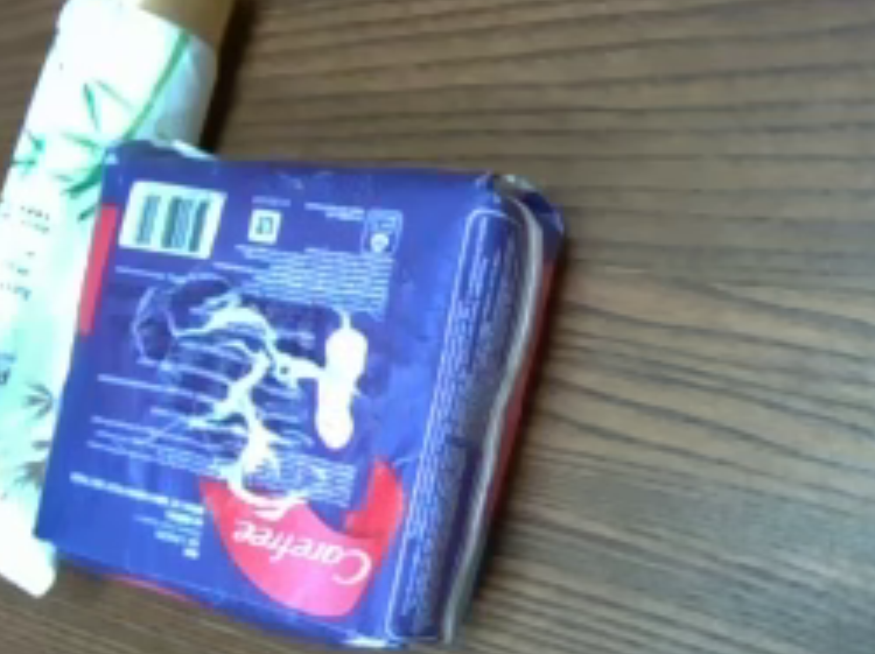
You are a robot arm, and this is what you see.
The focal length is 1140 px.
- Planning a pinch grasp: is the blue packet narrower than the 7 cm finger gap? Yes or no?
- no
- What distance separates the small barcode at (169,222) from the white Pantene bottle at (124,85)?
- 6.2 cm
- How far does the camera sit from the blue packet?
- 28.9 cm
